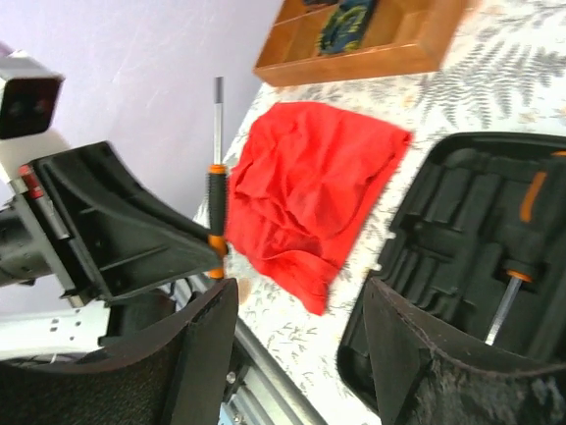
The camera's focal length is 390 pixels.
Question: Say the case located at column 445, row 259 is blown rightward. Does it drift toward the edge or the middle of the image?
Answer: the edge

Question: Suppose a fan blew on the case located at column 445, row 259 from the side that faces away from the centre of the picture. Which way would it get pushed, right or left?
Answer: left

